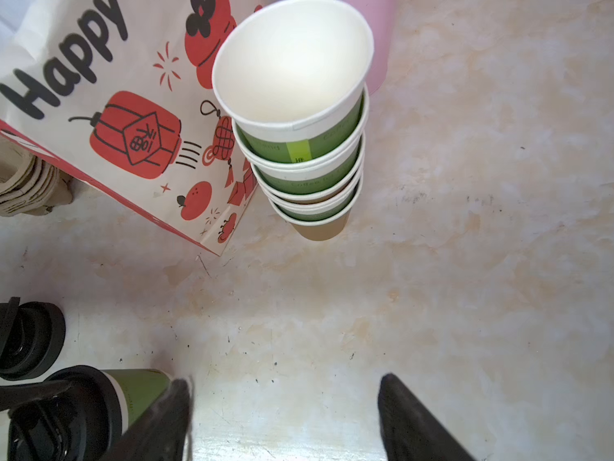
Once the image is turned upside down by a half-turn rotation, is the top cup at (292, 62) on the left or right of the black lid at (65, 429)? left
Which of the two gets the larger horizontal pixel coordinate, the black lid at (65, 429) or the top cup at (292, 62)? the top cup
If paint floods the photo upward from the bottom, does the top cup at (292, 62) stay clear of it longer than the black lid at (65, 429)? yes
